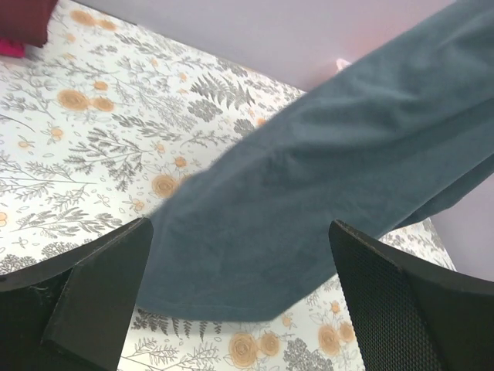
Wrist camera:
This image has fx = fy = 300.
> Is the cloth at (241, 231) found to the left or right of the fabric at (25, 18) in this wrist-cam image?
Right.
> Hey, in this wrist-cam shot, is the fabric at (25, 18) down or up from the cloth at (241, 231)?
Up.
